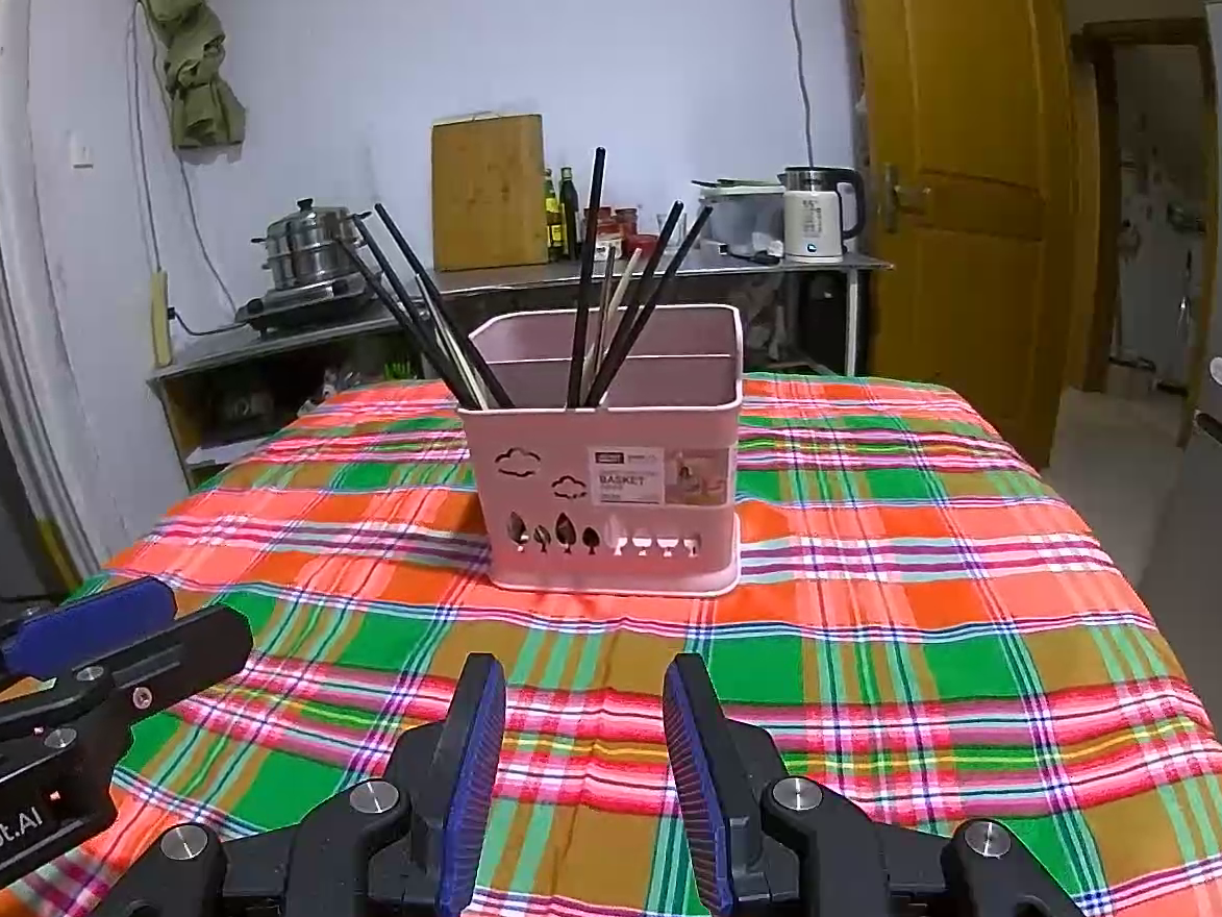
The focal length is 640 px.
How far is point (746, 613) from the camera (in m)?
0.330
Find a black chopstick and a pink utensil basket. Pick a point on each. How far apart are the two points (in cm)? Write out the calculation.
Black chopstick: at (499, 389), depth: about 35.5 cm
Pink utensil basket: at (615, 497), depth: about 33.7 cm
Difference in the image plane: about 8.8 cm
Depth difference = 35.5 - 33.7 = 1.8 cm
Total distance = sqrt(difference in the image plane^2 + depth difference^2) = sqrt(8.8^2 + 1.8^2) = 9.0 cm
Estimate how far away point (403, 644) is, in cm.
33.5
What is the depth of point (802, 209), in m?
1.335
